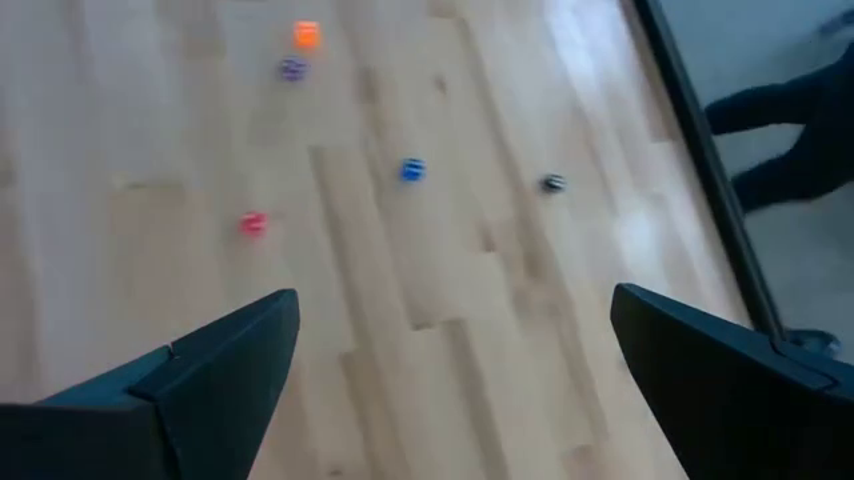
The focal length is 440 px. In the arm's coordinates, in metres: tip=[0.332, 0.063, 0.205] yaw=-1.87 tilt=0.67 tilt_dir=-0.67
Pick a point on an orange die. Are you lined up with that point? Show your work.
Orange die: at (307, 28)
Spot straight below the gripper: (354, 337)
Error right in the picture ≈ -0.051 m
Error up in the picture ≈ 0.237 m
Picture right, in the arm's axes = (cos(yaw), sin(yaw)) = (cos(-1.87), sin(-1.87)) = (-0.295, -0.956)
Picture up, in the arm's axes = (-sin(yaw), cos(yaw)) = (0.956, -0.295)
Move = error right × picture right + error up × picture up = -0.051 × (-0.295, -0.956) + 0.237 × (0.956, -0.295) = (0.242, -0.021) m
New position = tip + move = (0.332, 0.063) + (0.242, -0.021) = (0.574, 0.042) m
Distance to move = √(0.242² + (-0.021)²) = 0.243 m
Lined up (within 0.02 m)? 0.243 ≥ 0.02, so no
